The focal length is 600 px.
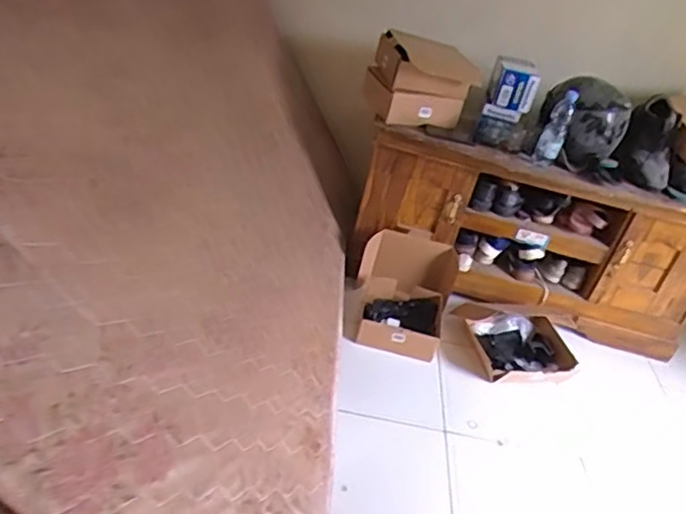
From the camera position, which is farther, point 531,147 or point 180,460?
point 531,147

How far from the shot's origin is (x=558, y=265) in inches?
77.87

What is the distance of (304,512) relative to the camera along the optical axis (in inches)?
46.03

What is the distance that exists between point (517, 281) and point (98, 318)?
149.2 centimetres

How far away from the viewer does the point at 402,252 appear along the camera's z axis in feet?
6.449

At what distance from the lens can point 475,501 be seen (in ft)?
4.956

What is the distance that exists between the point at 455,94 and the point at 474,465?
3.477ft

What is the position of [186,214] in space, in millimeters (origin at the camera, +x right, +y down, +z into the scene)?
(-334, -91, 1276)

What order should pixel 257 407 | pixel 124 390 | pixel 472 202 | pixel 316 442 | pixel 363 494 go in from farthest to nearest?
pixel 472 202 > pixel 363 494 > pixel 316 442 > pixel 257 407 > pixel 124 390

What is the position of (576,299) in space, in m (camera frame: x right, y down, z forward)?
(0.781, 0.142, 1.995)

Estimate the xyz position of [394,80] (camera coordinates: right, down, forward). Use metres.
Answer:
(0.151, -0.524, 1.768)

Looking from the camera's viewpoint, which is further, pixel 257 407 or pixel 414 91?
pixel 414 91

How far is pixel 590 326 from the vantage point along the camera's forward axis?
6.576 feet

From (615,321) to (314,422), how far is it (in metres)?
1.181

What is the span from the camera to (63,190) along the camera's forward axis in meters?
0.903

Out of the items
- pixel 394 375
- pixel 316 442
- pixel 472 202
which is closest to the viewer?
pixel 316 442

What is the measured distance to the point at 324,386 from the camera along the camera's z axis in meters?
1.437

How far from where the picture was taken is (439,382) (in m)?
1.732

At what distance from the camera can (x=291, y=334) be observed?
1395 mm

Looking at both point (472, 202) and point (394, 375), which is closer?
point (394, 375)

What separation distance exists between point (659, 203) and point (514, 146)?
45.0 centimetres

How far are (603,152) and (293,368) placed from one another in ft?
3.678

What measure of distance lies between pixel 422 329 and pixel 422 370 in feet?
0.568
